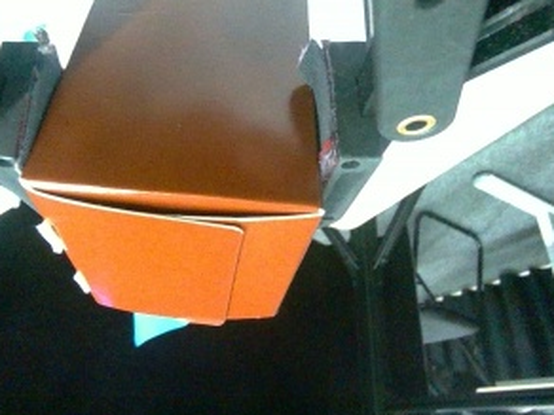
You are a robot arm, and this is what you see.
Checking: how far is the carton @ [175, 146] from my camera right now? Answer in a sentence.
The depth of the carton @ [175, 146] is 7.6 centimeters.
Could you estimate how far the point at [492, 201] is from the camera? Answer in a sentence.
Seen from the camera, the point at [492, 201] lies at a depth of 170.4 centimeters.
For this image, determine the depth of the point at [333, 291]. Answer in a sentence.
The distance between the lens and the point at [333, 291] is 159.2 centimeters.
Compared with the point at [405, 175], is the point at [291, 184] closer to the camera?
yep
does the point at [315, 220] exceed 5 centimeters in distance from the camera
yep
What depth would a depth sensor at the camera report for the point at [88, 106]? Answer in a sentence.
The camera is separated from the point at [88, 106] by 7.8 centimeters.
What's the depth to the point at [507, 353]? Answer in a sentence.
From the lens, the point at [507, 353] is about 214.1 centimeters away.
